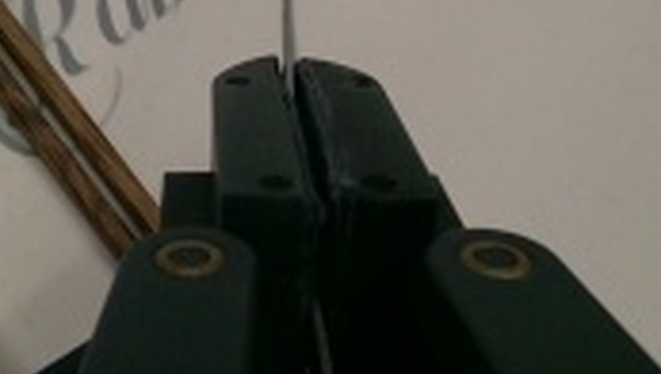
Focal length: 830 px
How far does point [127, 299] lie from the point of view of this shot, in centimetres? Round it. 7 cm
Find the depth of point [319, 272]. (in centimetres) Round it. 9 cm
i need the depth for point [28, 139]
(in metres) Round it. 0.15 m
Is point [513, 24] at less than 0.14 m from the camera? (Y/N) N
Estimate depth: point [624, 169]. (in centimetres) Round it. 25 cm
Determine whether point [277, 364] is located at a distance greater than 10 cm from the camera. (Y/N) N
